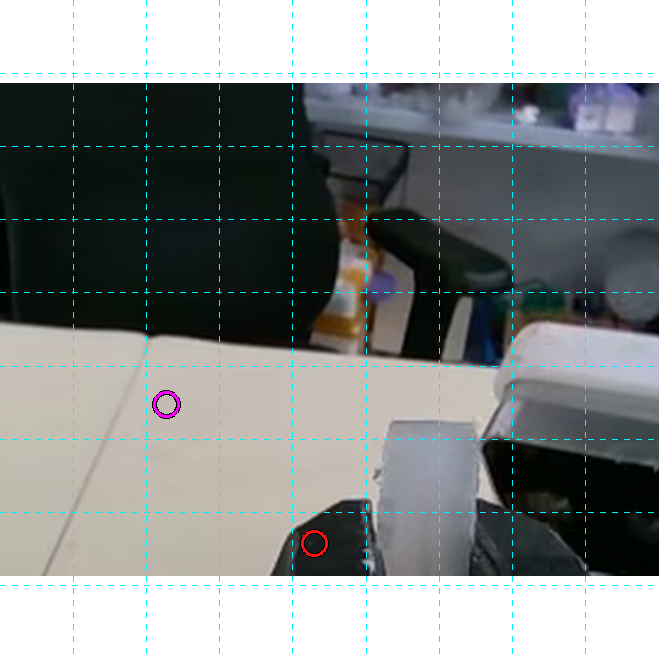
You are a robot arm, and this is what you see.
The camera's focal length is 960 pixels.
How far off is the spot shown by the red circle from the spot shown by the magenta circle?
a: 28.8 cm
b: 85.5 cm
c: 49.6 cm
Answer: c
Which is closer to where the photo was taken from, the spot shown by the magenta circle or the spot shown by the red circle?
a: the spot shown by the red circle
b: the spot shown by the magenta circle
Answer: a
